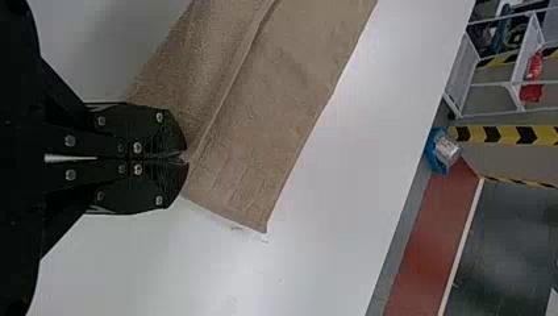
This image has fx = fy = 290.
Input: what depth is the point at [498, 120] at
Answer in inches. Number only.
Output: 79.3
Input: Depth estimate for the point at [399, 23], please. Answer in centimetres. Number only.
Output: 49.4
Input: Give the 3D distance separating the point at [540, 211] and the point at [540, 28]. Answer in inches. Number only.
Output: 125.5
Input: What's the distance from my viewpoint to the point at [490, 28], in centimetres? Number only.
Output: 245.0
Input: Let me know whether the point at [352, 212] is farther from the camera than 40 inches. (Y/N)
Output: N
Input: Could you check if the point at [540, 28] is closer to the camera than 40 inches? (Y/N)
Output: N
